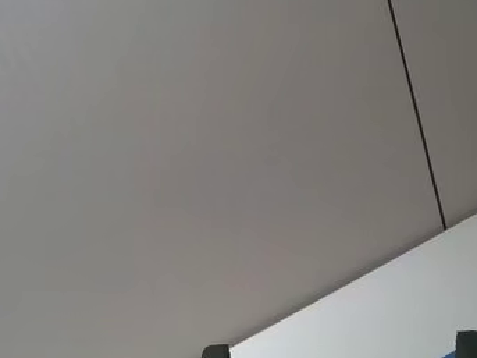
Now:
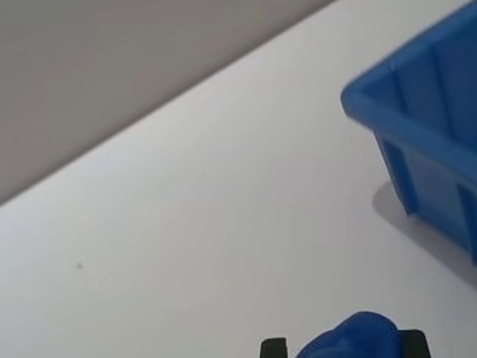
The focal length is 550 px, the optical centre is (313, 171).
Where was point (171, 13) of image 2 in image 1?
[153, 324]
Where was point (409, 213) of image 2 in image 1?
out of view
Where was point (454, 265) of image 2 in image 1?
out of view
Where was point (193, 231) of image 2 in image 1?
out of view
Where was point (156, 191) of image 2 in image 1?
out of view
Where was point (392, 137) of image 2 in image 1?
out of view
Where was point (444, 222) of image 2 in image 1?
out of view
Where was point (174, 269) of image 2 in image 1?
out of view
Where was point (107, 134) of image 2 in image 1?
out of view
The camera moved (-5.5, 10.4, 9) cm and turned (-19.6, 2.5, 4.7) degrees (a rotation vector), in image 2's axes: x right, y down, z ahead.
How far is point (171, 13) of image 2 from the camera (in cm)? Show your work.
In image 1: (153, 324)
Lens distortion: small
Without the rotation = (153, 324) rotated by (19.6, -2.5, -4.7) degrees = (138, 146)
Shift in y = 146 − 13 = 133 px
Pixels from centre = 146 − 171 = -25 px
Depth = (focal length × move down − pixels from centre × move ahead) / shift = (550 × 10.4 − (-25) × 9) / 133 = (5720 − (-225)) / 133 = 5945 / 133 = 44.7 cm
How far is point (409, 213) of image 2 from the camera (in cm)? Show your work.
In image 1: out of view, so can't triangulate
Estimated depth ≈ 26.9 cm
